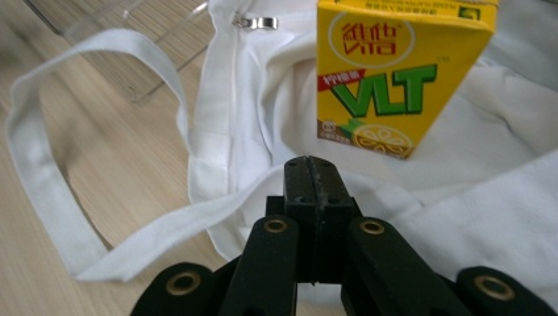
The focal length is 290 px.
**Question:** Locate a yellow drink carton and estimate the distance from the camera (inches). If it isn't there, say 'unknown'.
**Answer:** (395, 73), 5 in

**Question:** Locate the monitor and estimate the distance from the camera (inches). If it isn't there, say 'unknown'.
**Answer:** unknown

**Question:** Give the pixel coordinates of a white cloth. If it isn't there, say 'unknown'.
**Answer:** (474, 217)

